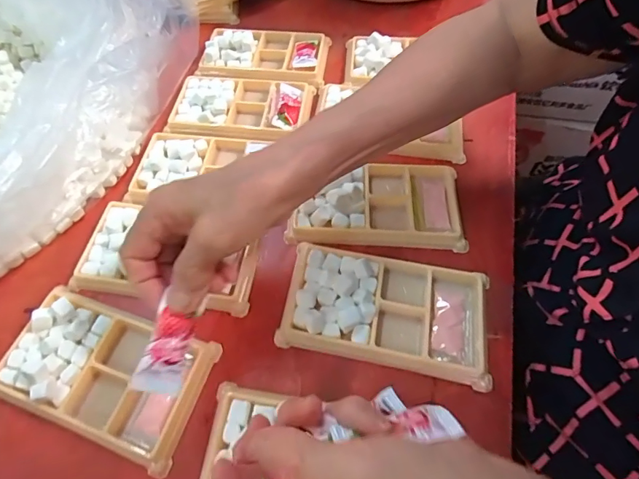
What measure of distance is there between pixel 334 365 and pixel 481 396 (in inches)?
3.65

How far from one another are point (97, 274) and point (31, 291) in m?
0.057

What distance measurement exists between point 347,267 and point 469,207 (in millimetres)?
119

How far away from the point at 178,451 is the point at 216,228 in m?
0.143

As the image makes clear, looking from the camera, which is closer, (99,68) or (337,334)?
(337,334)

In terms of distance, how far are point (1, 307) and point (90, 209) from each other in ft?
0.321

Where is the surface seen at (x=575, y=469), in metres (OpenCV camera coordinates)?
(0.175, 0.157, 0.332)

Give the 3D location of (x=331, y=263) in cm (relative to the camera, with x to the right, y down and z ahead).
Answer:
(0.8, 1.7, 32.5)

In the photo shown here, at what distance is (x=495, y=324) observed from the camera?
1.038 ft

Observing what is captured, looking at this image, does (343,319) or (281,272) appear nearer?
(343,319)

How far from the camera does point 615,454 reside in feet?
1.018

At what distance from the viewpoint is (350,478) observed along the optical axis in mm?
180

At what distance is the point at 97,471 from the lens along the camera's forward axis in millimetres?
270

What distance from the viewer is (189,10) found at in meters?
0.497

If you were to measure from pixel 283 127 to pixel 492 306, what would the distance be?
22.9 centimetres

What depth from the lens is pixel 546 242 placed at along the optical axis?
376 mm

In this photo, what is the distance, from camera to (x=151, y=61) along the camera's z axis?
0.406m

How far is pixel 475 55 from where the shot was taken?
28.7cm

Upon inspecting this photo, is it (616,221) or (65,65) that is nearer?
(616,221)

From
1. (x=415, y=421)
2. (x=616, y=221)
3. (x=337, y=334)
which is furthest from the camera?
(x=337, y=334)

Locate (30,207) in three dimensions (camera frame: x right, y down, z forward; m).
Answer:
(-0.207, -0.023, 0.298)

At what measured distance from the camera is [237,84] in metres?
0.429

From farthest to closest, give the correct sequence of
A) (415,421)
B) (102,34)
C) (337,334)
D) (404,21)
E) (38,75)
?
1. (404,21)
2. (102,34)
3. (38,75)
4. (337,334)
5. (415,421)
